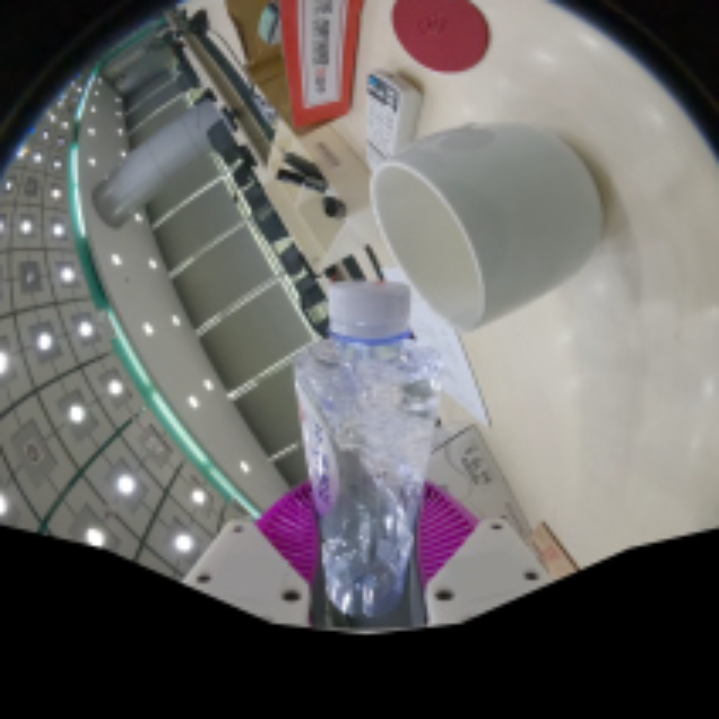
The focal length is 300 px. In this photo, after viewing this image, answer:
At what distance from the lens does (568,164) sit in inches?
3.11

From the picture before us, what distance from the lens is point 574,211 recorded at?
0.085m

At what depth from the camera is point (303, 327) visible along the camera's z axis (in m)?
5.150

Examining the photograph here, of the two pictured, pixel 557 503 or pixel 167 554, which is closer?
pixel 557 503

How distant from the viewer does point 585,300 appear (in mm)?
149

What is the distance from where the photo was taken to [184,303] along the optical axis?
4829 millimetres

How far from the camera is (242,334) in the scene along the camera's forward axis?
197.56 inches

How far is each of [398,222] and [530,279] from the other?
3.00 inches

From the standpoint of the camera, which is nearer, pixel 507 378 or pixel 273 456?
pixel 507 378

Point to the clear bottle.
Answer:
(371, 462)

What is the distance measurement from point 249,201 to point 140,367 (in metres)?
3.403

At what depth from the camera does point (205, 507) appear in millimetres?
2645

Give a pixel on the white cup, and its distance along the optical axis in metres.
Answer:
(496, 211), 0.080 metres

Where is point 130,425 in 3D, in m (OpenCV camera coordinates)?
(-2.263, 0.634, 2.192)

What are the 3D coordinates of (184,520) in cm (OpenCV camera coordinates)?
(-171.9, 155.3, 217.7)

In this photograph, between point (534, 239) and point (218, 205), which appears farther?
point (218, 205)

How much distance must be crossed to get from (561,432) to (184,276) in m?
5.993

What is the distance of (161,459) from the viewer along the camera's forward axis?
2.408 meters

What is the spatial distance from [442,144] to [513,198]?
1.36 inches
